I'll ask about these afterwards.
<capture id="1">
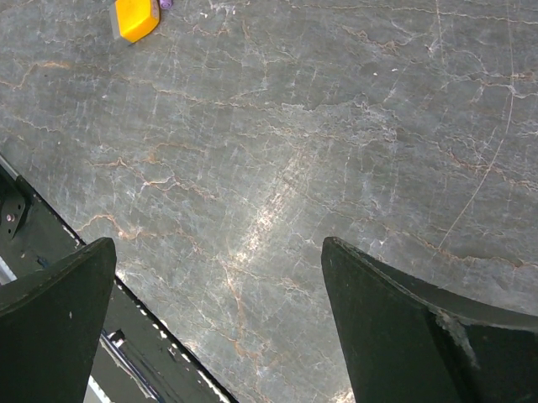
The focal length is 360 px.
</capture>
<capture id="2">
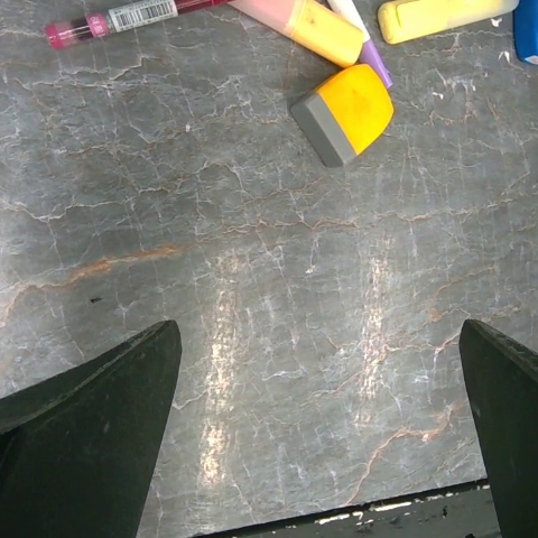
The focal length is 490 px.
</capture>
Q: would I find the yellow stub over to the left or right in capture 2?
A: Right.
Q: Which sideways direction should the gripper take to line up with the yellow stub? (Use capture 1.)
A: Left.
